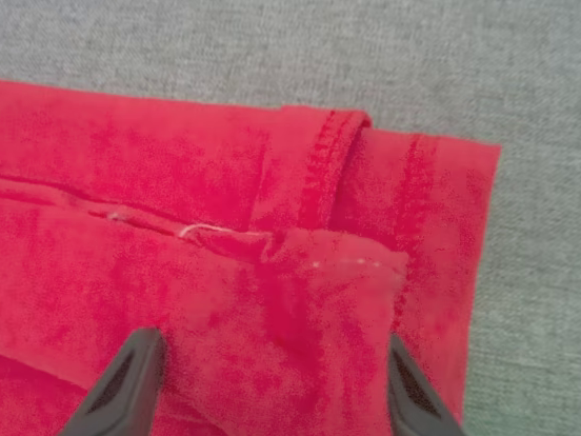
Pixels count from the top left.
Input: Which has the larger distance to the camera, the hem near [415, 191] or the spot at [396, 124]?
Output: The spot at [396, 124]
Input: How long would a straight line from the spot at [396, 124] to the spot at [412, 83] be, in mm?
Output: 13 millimetres
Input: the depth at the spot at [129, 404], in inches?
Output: 3.2 inches
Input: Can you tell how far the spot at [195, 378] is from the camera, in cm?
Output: 10.2 centimetres
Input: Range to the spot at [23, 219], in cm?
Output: 11.9 centimetres
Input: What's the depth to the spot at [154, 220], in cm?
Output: 11.9 centimetres
